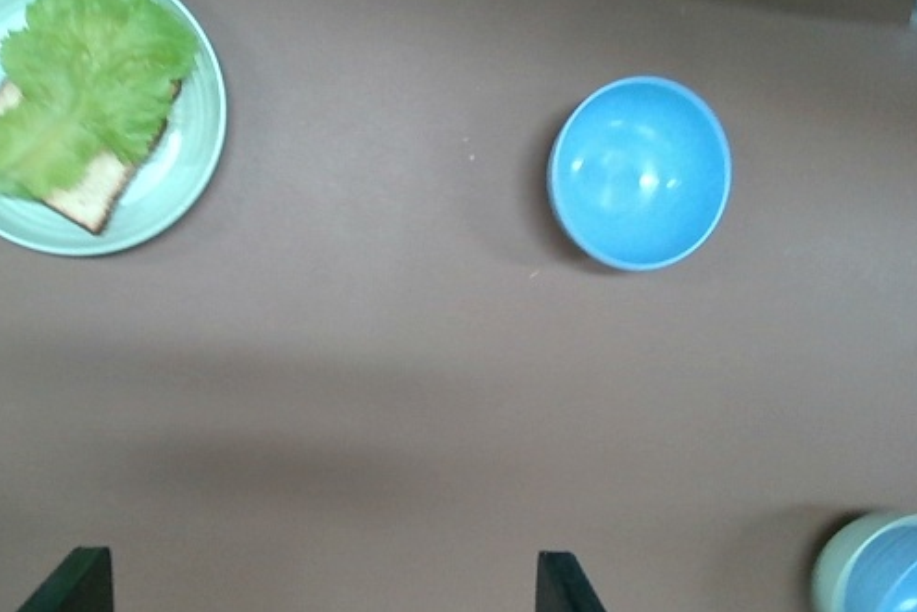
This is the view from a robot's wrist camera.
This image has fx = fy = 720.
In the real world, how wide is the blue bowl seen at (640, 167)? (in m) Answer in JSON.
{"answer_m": 0.133}
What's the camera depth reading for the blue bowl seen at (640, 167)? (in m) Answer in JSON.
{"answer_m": 0.550}
